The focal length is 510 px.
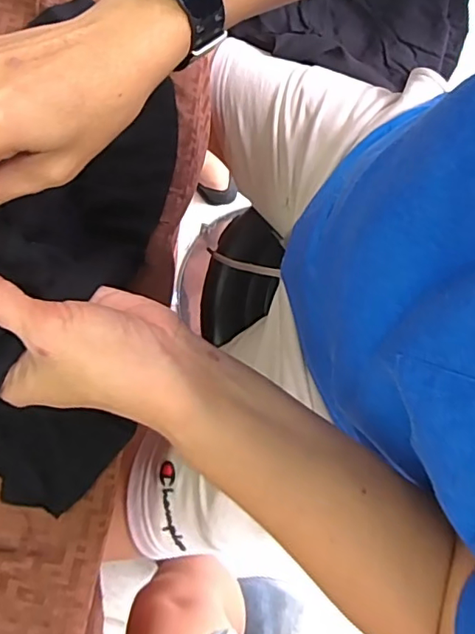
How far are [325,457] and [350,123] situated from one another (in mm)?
339

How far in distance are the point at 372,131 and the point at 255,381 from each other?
0.312 metres

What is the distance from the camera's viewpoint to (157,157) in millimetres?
420

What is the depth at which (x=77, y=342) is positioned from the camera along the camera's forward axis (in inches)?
9.83

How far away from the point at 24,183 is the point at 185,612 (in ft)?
1.840

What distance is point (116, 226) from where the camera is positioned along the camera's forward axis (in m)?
0.413

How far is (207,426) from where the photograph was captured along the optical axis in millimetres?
274

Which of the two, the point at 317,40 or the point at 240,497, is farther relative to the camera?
the point at 317,40

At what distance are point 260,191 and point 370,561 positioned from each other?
36.5cm

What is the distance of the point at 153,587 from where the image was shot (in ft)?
2.293

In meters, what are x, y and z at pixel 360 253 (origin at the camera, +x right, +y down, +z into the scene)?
(0.083, -0.049, 0.362)

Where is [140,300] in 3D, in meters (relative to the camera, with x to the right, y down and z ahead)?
(-0.054, -0.013, 0.290)

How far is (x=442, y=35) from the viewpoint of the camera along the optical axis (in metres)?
0.578

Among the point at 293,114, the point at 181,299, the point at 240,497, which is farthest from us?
the point at 181,299

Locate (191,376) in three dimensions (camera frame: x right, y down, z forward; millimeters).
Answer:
(-24, 23, 270)

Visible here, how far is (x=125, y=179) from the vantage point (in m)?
0.412

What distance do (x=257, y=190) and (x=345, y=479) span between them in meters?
0.342

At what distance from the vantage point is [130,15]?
20.8 cm

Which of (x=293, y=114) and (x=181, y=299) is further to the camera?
(x=181, y=299)

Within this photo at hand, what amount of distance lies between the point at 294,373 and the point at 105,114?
0.350m

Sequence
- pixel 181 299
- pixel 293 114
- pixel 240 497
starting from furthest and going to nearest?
pixel 181 299, pixel 293 114, pixel 240 497

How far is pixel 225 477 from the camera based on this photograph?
0.968 feet
